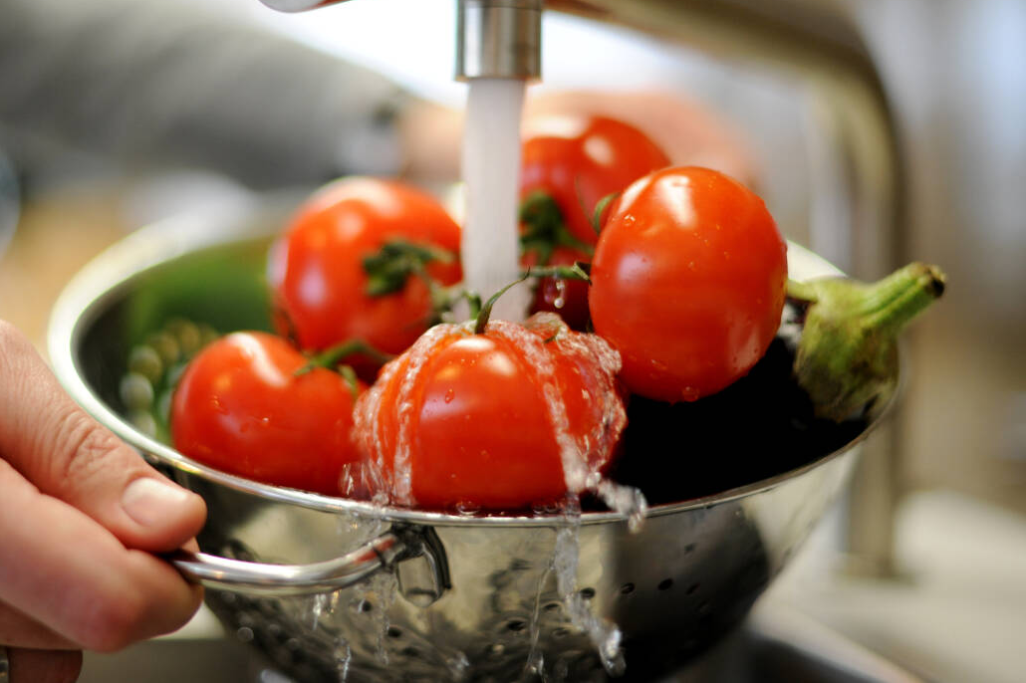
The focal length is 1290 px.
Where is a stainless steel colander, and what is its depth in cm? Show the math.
Location: (424, 560)
Opposite edges: (48, 349), (724, 629)
Size in pixels = √((724 − 48)² + (629 − 349)²) = 732 px
Physical size ≈ 19.3 cm
Depth = focal length × physical size / size in pixels = 1290 × 19.3 / 732 = 34.0 cm
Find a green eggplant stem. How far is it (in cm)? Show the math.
Location: (858, 337)
Opposite edges: (815, 413), (916, 261)
Size in pixels = √((916 − 815)² + (413 − 261)²) = 182 px
Physical size ≈ 5.3 cm
Depth = focal length × physical size / size in pixels = 1290 × 5.3 / 182 = 37.6 cm
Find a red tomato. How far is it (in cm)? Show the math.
Location: (491, 416)
Opposite edges: (361, 442), (619, 391)
Size in pixels = √((619 − 361)² + (442 − 391)²) = 263 px
Physical size ≈ 6.8 cm
Depth = focal length × physical size / size in pixels = 1290 × 6.8 / 263 = 33.4 cm
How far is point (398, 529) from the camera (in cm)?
30.9
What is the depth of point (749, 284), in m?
0.335
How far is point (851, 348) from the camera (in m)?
0.373
